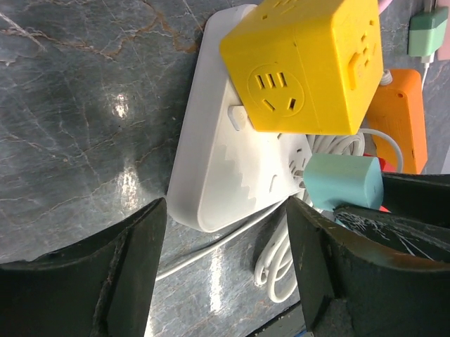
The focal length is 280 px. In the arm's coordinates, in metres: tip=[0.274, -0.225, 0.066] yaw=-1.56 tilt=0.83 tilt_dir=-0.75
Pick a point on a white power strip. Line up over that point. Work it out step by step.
White power strip: at (233, 170)
Spot straight below the gripper: (215, 197)
Offset right in the image ≈ 0.016 m
Offset up in the image ≈ 0.013 m
Image right, in the arm's axes = (cos(yaw), sin(yaw)) = (cos(-1.56), sin(-1.56)) = (0.011, -1.000)
Image up, in the arm's axes = (-sin(yaw), cos(yaw)) = (1.000, 0.011)
Move = offset right * image right + offset up * image up = 0.016 * (0.011, -1.000) + 0.013 * (1.000, 0.011) = (0.013, -0.016) m
Target = tip + move = (0.274, -0.225) + (0.013, -0.016) = (0.287, -0.241) m
Length of the move = sqrt(0.013^2 + (-0.016)^2) = 0.021 m
Lined up already (within 0.02 m)? 0.021 >= 0.02, so no
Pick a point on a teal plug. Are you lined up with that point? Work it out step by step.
Teal plug: at (336, 179)
Spot straight below the gripper: (215, 197)
Offset right in the image ≈ 0.071 m
Offset up in the image ≈ 0.004 m
Image right, in the arm's axes = (cos(yaw), sin(yaw)) = (cos(-1.56), sin(-1.56)) = (0.011, -1.000)
Image up, in the arm's axes = (-sin(yaw), cos(yaw)) = (1.000, 0.011)
Move = offset right * image right + offset up * image up = 0.071 * (0.011, -1.000) + 0.004 * (1.000, 0.011) = (0.005, -0.071) m
Target = tip + move = (0.274, -0.225) + (0.005, -0.071) = (0.279, -0.296) m
Length of the move = sqrt(0.005^2 + (-0.071)^2) = 0.071 m
Lined up (within 0.02 m)? 0.071 >= 0.02, so no
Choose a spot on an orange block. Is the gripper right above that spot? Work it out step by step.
Orange block: at (396, 109)
Spot straight below the gripper: (215, 197)
Offset right in the image ≈ 0.234 m
Offset up in the image ≈ 0.034 m
Image right, in the arm's axes = (cos(yaw), sin(yaw)) = (cos(-1.56), sin(-1.56)) = (0.011, -1.000)
Image up, in the arm's axes = (-sin(yaw), cos(yaw)) = (1.000, 0.011)
Move = offset right * image right + offset up * image up = 0.234 * (0.011, -1.000) + 0.034 * (1.000, 0.011) = (0.037, -0.234) m
Target = tip + move = (0.274, -0.225) + (0.037, -0.234) = (0.311, -0.459) m
Length of the move = sqrt(0.037^2 + (-0.234)^2) = 0.237 m
Lined up (within 0.02 m)? 0.237 >= 0.02, so no
